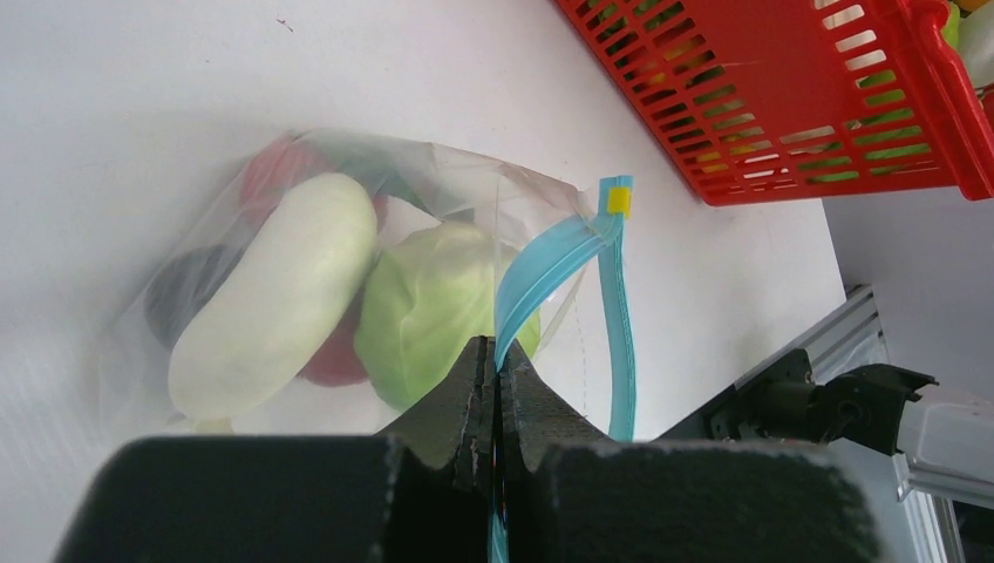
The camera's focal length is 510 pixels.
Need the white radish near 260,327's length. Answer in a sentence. The overall length of the white radish near 260,327 works out to 5.2 in.
